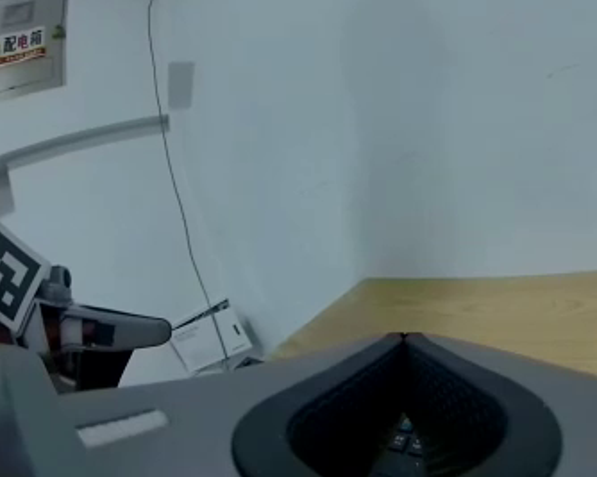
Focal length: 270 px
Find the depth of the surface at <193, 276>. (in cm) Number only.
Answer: 130.2
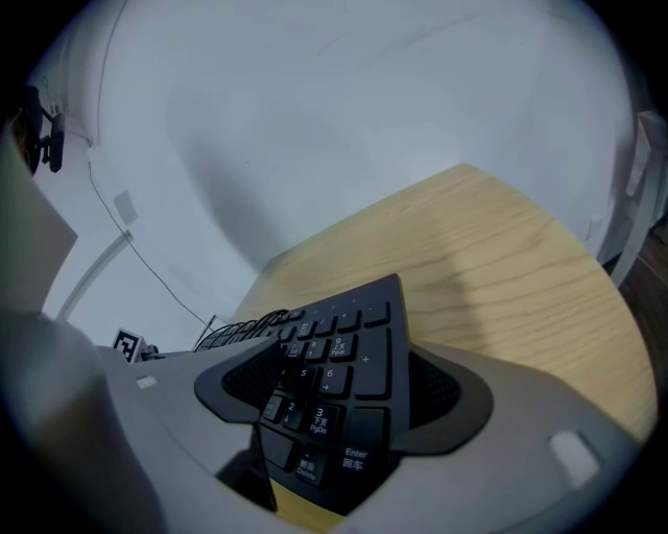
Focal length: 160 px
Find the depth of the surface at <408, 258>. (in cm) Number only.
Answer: 16.5
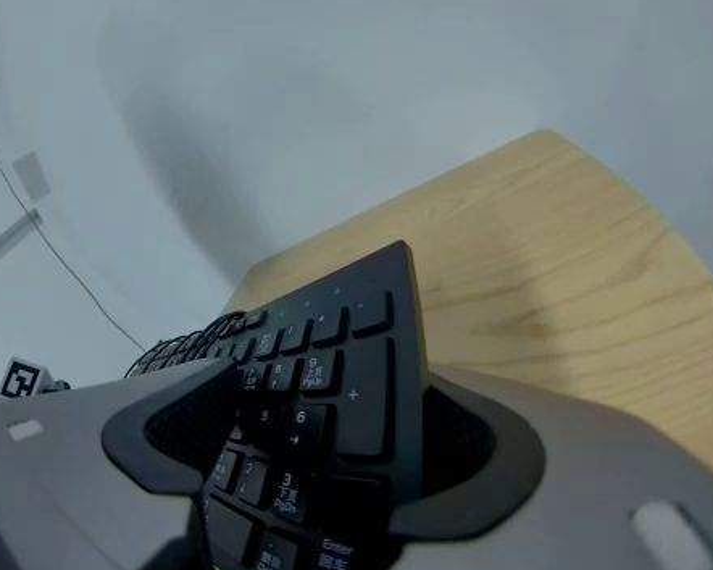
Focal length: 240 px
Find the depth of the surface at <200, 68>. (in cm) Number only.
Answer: 20.3
